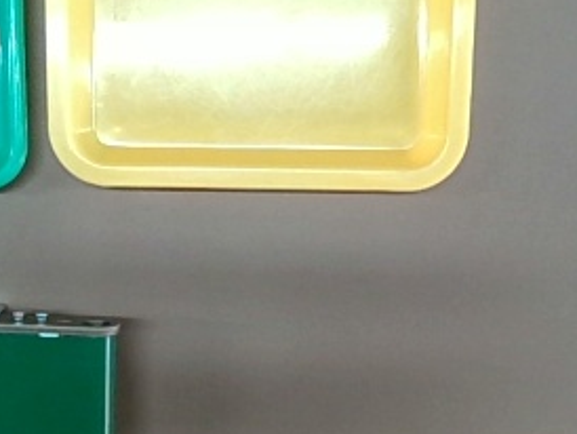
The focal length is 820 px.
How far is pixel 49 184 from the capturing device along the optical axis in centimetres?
53.6

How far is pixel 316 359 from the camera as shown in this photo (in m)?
0.557

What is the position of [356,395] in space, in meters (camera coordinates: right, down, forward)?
(0.047, 0.124, 0.561)

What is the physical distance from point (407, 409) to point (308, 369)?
0.075 meters

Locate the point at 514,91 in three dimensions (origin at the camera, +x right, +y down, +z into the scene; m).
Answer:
(0.149, -0.082, 0.547)

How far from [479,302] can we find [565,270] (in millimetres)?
63

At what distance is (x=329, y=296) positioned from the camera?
0.553 m

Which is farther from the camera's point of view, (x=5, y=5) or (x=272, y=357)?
(x=272, y=357)

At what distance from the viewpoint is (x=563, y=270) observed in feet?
1.838

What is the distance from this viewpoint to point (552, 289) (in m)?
0.561

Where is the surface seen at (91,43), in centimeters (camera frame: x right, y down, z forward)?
(-12.7, -11.1, 52.8)

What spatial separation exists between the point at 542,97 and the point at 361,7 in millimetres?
134

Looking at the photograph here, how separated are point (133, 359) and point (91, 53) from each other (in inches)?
8.05

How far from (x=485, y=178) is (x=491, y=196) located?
14 mm

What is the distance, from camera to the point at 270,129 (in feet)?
1.776

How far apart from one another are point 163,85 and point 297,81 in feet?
0.288

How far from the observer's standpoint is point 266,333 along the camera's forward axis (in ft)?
1.815

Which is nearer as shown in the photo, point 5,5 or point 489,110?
point 5,5

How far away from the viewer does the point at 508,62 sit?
54.4 centimetres

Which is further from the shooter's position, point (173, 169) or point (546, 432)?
point (546, 432)

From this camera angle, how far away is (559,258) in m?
0.559
